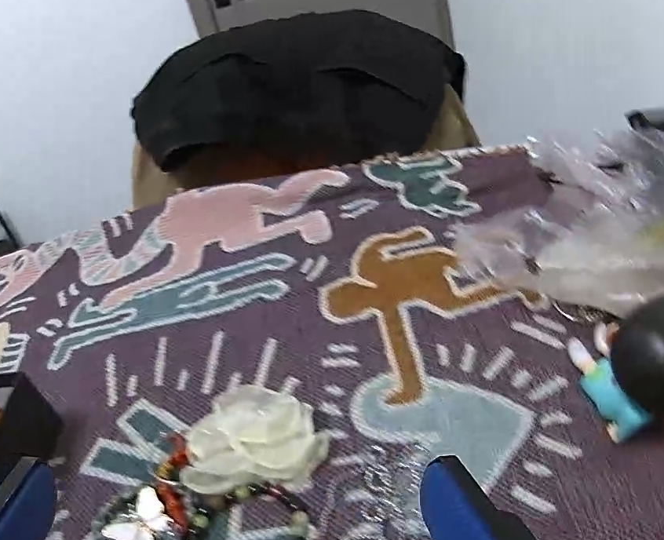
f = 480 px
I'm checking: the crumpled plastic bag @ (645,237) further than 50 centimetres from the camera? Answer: no
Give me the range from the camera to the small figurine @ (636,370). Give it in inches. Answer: 8.4 inches
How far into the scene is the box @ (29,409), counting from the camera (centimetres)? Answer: 28.3 centimetres
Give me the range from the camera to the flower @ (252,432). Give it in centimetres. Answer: 26.6 centimetres
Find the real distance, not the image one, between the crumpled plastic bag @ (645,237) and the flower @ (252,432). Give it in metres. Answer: 0.286 metres
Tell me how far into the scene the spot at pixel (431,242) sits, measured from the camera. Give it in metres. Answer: 0.428 metres
